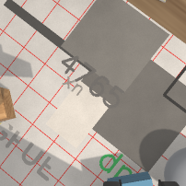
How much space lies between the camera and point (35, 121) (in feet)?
0.873

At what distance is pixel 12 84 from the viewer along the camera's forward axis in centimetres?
27.1

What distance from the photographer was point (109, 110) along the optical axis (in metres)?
0.262

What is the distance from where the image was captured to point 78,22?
0.270 meters

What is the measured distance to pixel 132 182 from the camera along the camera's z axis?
22.2 cm

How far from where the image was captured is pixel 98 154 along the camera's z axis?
259 mm

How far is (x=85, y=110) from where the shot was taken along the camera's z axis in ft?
0.864
